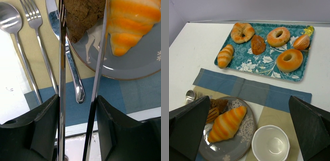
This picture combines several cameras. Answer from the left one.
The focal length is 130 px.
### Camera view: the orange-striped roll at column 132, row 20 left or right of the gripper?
Right, I think.

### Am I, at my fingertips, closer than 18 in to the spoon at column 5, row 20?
Yes.

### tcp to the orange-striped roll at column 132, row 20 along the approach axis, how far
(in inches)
Still 4.1 in.

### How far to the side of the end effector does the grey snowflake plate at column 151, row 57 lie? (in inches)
Just about 5.0 in to the right.

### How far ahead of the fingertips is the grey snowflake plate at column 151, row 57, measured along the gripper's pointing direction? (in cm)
About 10.1 cm.

